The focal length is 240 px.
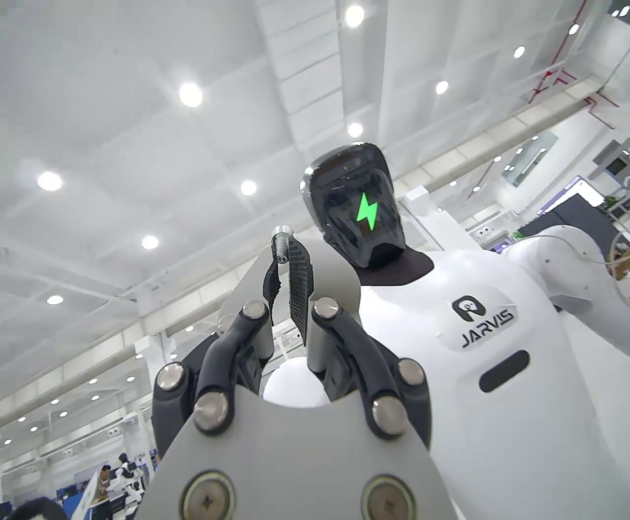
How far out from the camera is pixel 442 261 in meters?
0.358

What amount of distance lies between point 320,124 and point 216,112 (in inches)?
60.82

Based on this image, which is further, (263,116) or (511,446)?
(263,116)

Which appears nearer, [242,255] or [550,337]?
[550,337]

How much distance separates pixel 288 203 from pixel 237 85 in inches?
89.31

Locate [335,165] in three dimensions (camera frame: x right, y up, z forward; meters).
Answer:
(0.057, 0.145, 0.392)

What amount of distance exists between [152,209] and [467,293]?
437.2 cm

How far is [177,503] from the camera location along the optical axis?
0.140ft

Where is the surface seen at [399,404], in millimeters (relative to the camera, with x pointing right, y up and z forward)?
(25, -38, 58)

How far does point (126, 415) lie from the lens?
587.4 cm

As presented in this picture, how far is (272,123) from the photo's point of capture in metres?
3.424

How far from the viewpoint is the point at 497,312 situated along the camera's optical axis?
25.8 cm

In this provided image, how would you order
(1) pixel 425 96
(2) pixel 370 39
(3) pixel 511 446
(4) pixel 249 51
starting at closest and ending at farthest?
(3) pixel 511 446 < (4) pixel 249 51 < (2) pixel 370 39 < (1) pixel 425 96

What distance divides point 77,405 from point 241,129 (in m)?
8.029

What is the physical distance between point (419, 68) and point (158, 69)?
3.659m

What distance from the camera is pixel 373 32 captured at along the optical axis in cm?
286.9

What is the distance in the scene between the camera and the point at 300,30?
2.543 meters

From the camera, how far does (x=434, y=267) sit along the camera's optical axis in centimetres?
35.2

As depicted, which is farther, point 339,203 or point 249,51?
point 249,51

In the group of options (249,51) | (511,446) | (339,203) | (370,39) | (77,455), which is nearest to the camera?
(511,446)

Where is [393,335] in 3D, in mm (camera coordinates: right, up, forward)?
(121, -109, 306)

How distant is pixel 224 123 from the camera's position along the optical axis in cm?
314.8

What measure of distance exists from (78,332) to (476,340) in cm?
713.6
